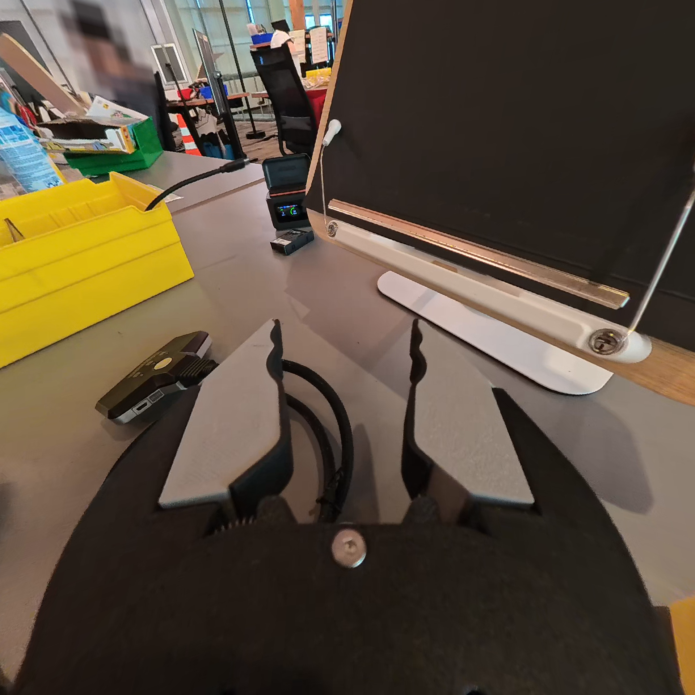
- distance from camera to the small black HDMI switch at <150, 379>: 8.7 in
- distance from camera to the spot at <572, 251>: 5.8 in
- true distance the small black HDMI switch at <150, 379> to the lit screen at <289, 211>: 13.3 in
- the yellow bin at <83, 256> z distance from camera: 11.6 in
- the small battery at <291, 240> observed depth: 16.4 in
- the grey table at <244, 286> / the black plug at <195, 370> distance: 6.9 in
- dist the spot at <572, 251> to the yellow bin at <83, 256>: 16.2 in
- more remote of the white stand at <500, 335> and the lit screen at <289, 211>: the lit screen
